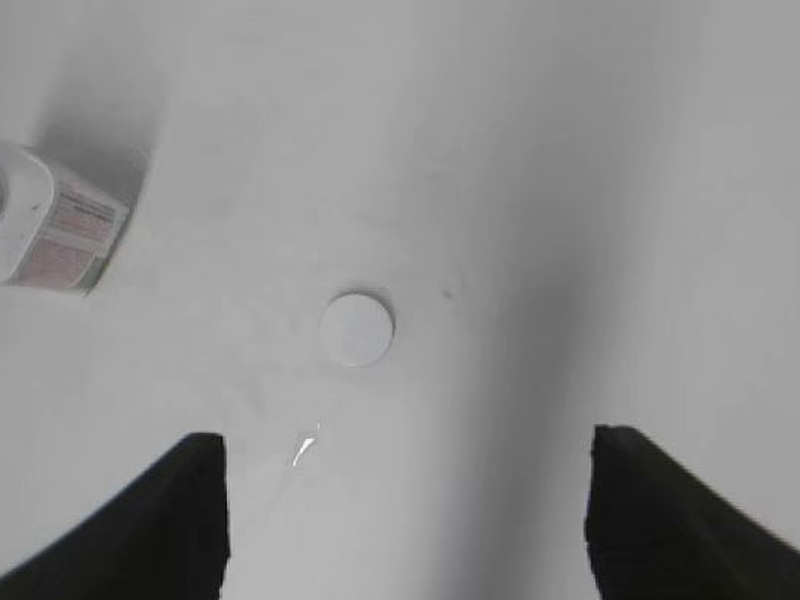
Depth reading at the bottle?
roughly 11.6 in
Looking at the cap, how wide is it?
roughly 1.6 in
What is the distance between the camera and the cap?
roughly 15.3 in
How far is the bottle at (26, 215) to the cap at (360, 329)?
roughly 6.5 in
